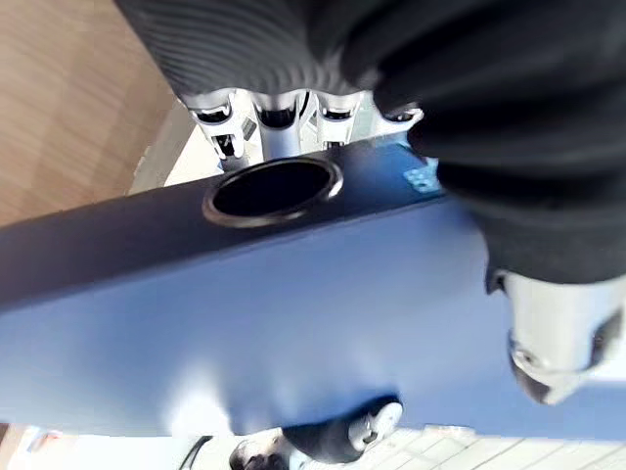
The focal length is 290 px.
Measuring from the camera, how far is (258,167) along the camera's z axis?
118 mm

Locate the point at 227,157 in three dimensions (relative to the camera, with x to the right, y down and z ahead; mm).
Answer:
(-47, -43, 146)

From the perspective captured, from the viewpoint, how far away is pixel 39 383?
0.427 feet

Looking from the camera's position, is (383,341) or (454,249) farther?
(383,341)

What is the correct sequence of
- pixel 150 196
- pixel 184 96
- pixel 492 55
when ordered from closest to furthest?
pixel 492 55
pixel 184 96
pixel 150 196

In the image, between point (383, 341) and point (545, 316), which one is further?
point (383, 341)

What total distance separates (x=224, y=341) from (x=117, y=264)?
0.161ft

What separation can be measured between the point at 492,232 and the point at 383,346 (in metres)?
0.084

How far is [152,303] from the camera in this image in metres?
0.100

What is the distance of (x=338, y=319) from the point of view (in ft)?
0.384

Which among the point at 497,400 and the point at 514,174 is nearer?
the point at 514,174

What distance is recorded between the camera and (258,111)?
0.451 ft

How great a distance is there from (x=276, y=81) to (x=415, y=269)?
71 millimetres

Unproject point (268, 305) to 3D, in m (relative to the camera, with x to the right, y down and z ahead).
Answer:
(-0.019, 0.022, 0.106)

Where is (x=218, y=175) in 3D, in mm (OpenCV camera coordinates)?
(-44, -29, 125)

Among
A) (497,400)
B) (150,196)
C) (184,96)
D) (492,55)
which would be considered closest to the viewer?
(492,55)

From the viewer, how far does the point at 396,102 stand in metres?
0.059

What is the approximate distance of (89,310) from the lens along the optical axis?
99mm

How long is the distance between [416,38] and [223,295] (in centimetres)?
8.7

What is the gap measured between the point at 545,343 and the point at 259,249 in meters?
0.077

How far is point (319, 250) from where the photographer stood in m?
0.088

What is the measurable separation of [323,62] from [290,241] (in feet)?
0.150

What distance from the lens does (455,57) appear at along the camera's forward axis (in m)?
0.045
